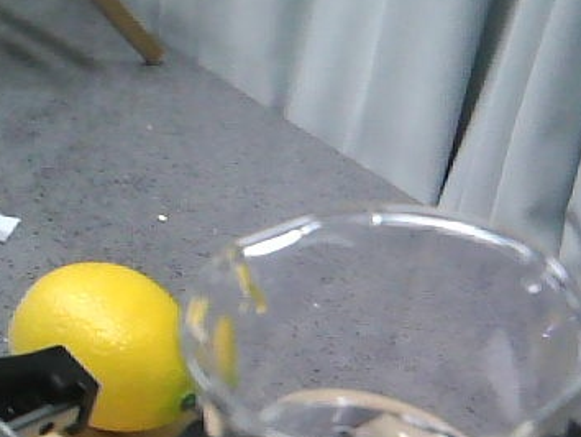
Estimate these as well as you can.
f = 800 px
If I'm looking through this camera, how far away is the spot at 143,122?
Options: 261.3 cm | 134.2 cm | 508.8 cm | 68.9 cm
68.9 cm
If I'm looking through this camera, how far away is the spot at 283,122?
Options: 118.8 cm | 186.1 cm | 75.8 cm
75.8 cm
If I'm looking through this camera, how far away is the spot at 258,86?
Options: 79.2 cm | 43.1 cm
79.2 cm
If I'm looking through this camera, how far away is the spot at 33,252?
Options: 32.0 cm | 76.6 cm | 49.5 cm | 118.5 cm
49.5 cm
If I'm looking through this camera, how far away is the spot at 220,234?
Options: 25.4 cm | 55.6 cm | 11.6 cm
55.6 cm
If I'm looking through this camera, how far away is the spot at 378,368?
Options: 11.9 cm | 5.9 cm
11.9 cm
